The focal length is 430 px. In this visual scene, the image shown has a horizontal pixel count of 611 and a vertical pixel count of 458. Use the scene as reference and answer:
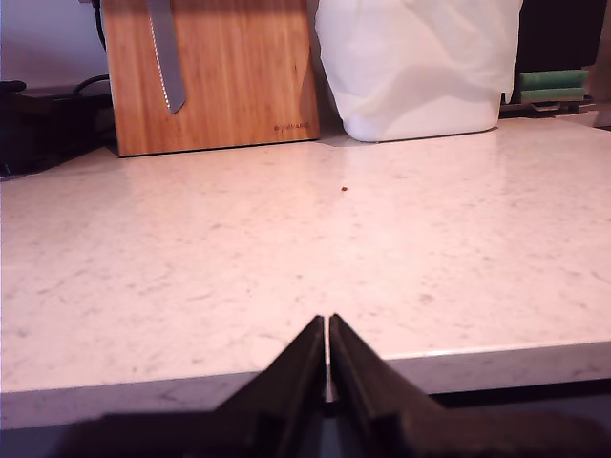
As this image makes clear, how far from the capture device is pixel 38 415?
0.155 m

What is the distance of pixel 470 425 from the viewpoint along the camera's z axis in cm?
5.5

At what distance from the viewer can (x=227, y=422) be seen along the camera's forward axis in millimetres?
57

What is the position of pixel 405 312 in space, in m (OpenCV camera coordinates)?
(0.037, 0.031, 0.179)

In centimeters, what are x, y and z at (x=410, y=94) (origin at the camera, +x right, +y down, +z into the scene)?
(11.2, -17.1, 51.7)

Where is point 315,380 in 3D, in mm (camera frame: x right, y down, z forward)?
(0, 35, 105)

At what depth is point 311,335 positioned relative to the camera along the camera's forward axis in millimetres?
115

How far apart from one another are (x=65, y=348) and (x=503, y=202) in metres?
0.264

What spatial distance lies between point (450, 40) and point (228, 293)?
42.4 cm

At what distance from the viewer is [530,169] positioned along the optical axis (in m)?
0.359

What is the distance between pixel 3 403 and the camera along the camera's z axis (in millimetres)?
155

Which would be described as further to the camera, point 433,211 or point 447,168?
point 447,168

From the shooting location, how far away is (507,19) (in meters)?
0.493

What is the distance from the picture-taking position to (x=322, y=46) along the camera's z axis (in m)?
0.541

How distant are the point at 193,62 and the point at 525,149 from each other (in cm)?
41.1

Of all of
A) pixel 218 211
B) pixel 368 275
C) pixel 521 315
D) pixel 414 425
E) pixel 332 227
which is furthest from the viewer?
pixel 218 211

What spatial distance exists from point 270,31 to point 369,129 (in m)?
0.182

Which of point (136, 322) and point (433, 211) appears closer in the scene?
point (136, 322)

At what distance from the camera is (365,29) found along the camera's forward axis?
0.492 metres

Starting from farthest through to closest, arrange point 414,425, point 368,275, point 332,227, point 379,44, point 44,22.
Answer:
point 44,22 → point 379,44 → point 332,227 → point 368,275 → point 414,425

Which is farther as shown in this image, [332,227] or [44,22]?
[44,22]

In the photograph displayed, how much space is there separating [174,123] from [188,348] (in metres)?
0.476

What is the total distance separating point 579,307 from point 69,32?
0.785 m
